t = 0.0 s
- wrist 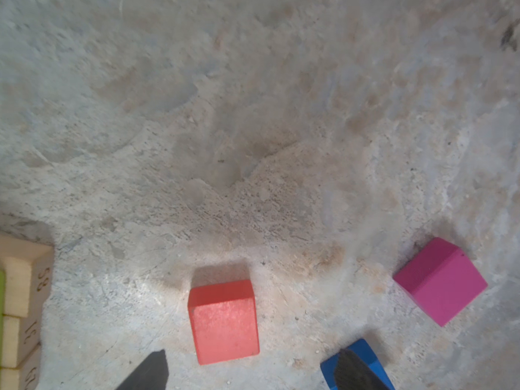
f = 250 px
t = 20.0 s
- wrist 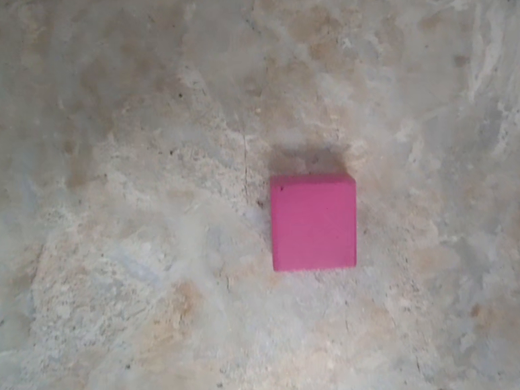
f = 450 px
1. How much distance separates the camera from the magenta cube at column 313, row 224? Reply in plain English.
In this image, the depth of the magenta cube at column 313, row 224 is roughly 15.6 centimeters.
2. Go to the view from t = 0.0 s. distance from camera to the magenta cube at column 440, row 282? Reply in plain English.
The depth of the magenta cube at column 440, row 282 is 12.0 centimeters.
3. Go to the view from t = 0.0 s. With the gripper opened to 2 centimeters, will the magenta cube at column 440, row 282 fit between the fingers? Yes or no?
no
